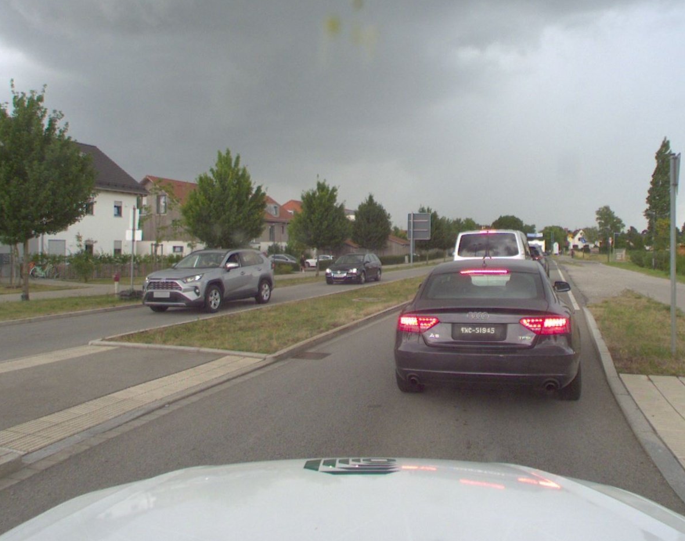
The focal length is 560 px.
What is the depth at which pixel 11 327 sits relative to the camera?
12259mm

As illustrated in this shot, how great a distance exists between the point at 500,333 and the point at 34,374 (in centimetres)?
563

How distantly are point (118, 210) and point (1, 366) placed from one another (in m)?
38.6

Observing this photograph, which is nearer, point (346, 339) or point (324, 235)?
point (346, 339)

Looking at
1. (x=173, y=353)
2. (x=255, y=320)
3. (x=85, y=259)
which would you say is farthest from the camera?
(x=85, y=259)

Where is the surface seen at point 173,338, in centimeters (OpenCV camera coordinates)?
(-281, 109, 935)

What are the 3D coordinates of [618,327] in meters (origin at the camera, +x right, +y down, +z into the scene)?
(4.74, 0.96, 9.76)

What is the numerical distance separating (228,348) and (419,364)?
13.7ft

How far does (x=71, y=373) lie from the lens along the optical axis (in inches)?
277

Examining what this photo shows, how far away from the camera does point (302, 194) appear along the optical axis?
40190mm

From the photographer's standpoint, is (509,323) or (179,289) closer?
(509,323)

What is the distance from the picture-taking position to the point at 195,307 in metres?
13.9

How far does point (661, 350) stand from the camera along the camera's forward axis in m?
7.45

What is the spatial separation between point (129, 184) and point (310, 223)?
49.0ft

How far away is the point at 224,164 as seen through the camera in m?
29.0

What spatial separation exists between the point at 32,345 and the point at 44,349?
61 cm

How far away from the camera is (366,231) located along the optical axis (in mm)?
50430

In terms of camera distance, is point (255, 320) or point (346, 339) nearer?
point (346, 339)

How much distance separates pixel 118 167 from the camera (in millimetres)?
44544

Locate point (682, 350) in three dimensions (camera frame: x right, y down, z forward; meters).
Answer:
(4.57, 1.05, 7.63)

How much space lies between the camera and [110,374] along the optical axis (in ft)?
22.8

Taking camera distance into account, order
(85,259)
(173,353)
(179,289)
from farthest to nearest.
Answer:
(85,259)
(179,289)
(173,353)

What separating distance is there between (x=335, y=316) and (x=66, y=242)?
31350 mm
